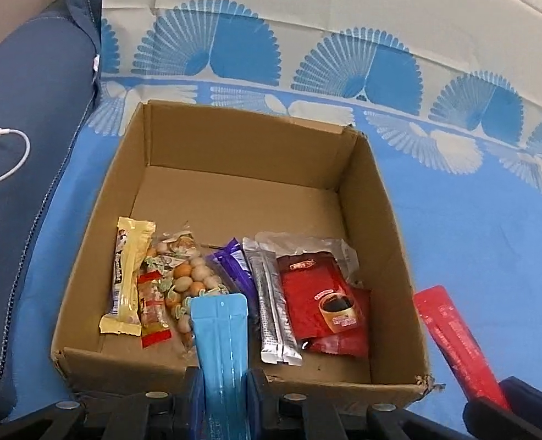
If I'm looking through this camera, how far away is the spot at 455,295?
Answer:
0.504m
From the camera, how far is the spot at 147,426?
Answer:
0.079m
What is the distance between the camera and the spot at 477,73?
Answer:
0.755m
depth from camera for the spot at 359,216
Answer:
0.480m
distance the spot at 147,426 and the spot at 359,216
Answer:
0.424m
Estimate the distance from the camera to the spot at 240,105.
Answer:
0.719m
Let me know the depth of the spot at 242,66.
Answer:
0.717m
